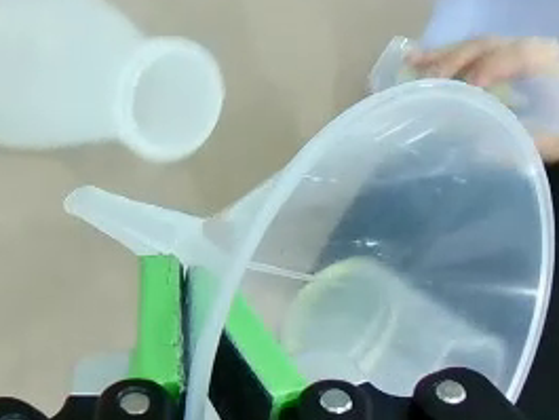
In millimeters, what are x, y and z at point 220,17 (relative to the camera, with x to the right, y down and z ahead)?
(-38, -128, 500)

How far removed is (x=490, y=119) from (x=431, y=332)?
6.2cm

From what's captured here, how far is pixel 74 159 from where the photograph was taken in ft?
1.508

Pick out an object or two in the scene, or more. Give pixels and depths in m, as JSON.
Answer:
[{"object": "translucent funnel", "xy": [397, 228], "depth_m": 0.197}]

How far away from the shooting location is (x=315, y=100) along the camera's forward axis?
57.8 centimetres

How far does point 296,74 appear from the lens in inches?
21.98

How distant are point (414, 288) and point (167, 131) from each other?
0.466 ft

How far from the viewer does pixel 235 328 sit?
0.422 feet

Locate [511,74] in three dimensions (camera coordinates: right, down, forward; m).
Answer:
(0.153, -0.084, 0.479)

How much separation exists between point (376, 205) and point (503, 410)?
0.290 feet

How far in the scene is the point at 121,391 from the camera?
0.106 meters

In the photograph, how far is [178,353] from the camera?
0.399ft

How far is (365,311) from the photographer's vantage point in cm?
20.5

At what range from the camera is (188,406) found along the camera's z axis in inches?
4.68
